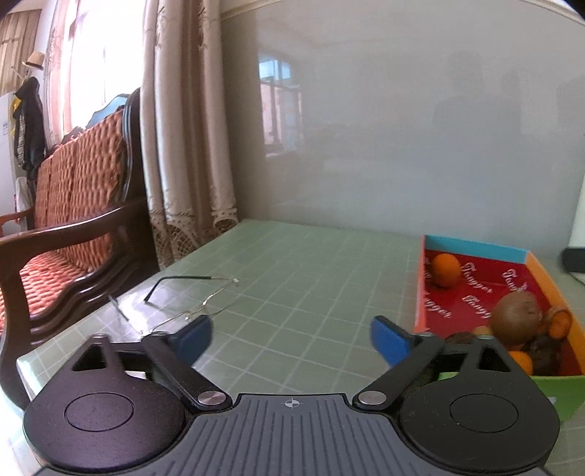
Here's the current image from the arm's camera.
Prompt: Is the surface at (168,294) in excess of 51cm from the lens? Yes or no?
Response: No

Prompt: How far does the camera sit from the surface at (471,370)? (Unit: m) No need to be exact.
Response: 0.07m

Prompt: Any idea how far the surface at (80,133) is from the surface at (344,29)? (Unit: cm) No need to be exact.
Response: 109cm

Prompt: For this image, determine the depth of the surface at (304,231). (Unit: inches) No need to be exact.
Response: 20in

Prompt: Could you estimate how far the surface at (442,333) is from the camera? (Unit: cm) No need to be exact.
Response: 24cm

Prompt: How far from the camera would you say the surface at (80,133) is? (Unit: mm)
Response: 821mm

